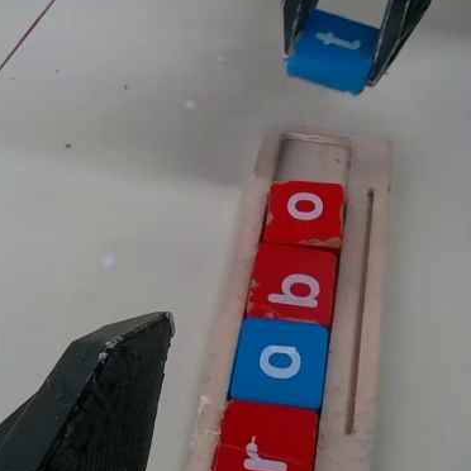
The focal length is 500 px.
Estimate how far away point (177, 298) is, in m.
0.19
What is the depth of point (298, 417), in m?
0.16
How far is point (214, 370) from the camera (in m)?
0.17
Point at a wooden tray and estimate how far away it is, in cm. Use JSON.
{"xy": [369, 405], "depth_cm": 17.1}
